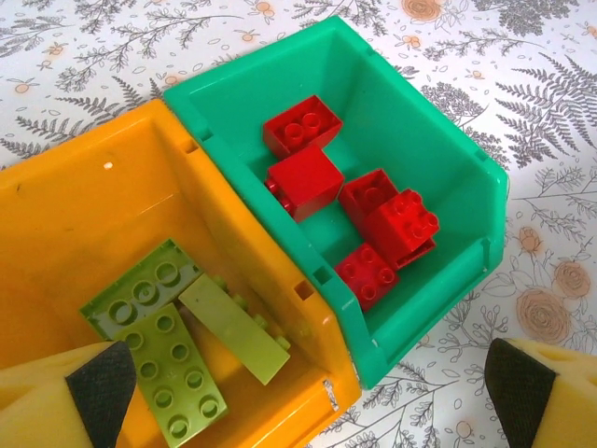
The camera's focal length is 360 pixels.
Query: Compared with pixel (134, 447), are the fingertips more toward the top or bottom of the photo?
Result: The fingertips are closer to the top edge than pixel (134, 447).
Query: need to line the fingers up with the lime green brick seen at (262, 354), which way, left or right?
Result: Hmm, left.
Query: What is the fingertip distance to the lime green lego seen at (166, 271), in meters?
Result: 0.147 m in a straight line.
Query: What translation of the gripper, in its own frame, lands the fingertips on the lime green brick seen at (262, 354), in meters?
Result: Measured from the fingertips in the gripper's own frame, the lime green brick seen at (262, 354) lies 0.022 m left, 0.067 m down and 0.067 m forward.
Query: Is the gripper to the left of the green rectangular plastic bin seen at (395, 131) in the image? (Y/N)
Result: Y
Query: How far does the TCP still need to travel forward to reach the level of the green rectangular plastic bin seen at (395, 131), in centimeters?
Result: The green rectangular plastic bin seen at (395, 131) is 16.0 cm ahead.
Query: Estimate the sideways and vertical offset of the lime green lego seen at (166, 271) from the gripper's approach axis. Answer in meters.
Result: To line the gripper up with the lime green lego seen at (166, 271) in its own frame, it should move 0.082 m left and 0.047 m down.
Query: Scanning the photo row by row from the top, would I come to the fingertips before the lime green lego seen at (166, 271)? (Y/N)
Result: N.
